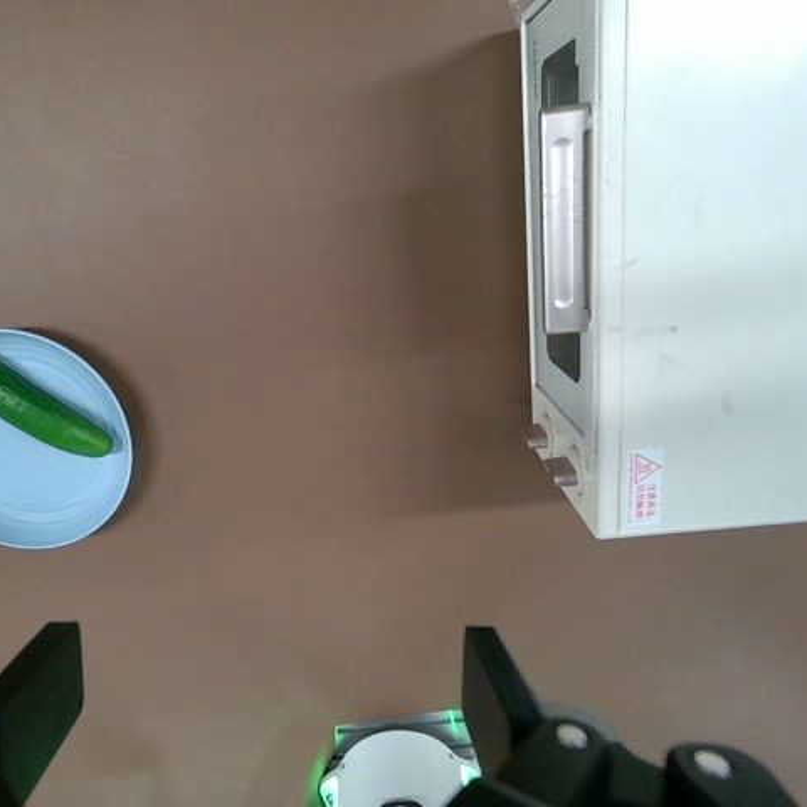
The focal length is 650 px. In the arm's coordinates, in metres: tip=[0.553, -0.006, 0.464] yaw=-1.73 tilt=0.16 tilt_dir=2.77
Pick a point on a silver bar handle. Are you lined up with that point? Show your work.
Silver bar handle: pixel (565, 125)
Going straight down, the gripper lands at: (333, 319)
Offset right in the image ≈ 0.142 m
Offset up in the image ≈ 0.140 m
Image right, in the arm's axes = (cos(yaw), sin(yaw)) = (cos(-1.73), sin(-1.73)) = (-0.159, -0.987)
Image up, in the arm's axes = (-sin(yaw), cos(yaw)) = (0.987, -0.159)
Move = offset right × image right + offset up × image up = 0.142 × (-0.159, -0.987) + 0.140 × (0.987, -0.159) = (0.116, -0.162) m
New position = tip + move = (0.553, -0.006) + (0.116, -0.162) = (0.669, -0.168) m
Length of the move = √(0.116² + (-0.162)²) = 0.199 m
Lined up (within 0.02 m)? 0.199 ≥ 0.02, so no
